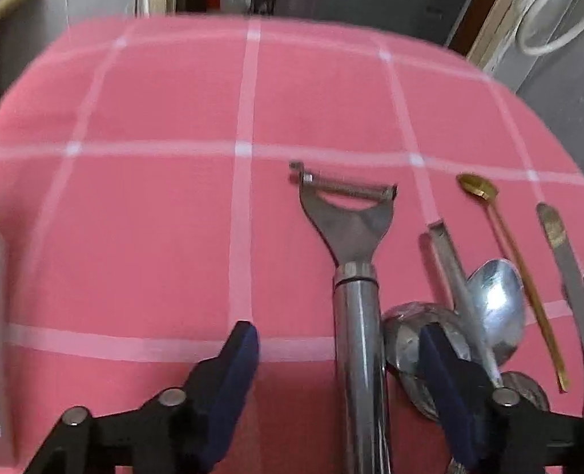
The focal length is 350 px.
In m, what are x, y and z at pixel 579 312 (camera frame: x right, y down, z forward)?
(0.156, 0.042, 0.143)

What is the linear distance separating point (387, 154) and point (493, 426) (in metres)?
0.162

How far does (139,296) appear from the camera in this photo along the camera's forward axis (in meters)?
0.133

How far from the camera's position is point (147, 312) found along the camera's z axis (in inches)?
5.13

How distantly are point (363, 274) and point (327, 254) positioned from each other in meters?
0.025

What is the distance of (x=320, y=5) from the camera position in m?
0.857

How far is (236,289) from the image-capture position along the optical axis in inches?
5.61

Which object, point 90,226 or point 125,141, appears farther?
point 125,141

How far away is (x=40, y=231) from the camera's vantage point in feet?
0.459

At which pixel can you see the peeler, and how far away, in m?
(362, 356), 0.119 m

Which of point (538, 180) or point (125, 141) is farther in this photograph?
point (538, 180)

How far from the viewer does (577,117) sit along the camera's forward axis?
52.1 centimetres

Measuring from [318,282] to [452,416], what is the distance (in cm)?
8.4

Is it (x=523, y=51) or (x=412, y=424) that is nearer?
(x=412, y=424)

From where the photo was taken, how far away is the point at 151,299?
134 mm

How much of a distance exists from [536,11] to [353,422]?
2.414ft

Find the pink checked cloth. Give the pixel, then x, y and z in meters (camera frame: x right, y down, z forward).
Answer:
(162,212), at (-0.061, -0.011, 0.157)

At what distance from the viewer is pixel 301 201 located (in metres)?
0.170

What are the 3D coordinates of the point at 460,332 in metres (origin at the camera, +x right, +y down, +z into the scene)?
(0.070, 0.041, 0.131)
